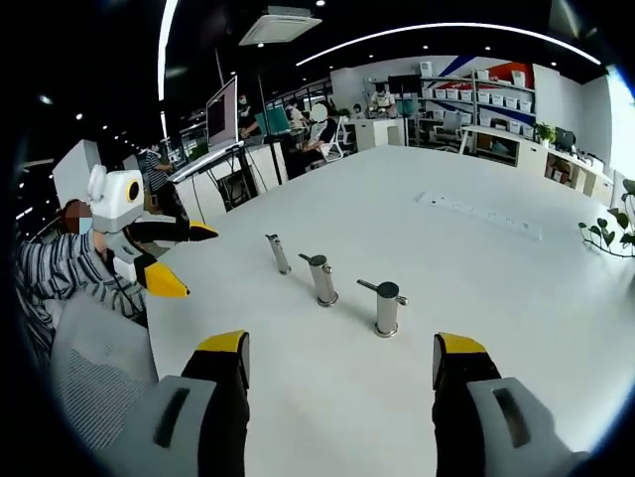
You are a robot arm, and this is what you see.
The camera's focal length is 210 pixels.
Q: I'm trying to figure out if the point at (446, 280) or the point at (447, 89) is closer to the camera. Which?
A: the point at (446, 280)
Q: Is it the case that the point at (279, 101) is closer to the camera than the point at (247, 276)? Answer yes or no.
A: no
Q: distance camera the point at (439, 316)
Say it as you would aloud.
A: twenty centimetres
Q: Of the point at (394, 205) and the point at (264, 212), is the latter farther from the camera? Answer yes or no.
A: yes
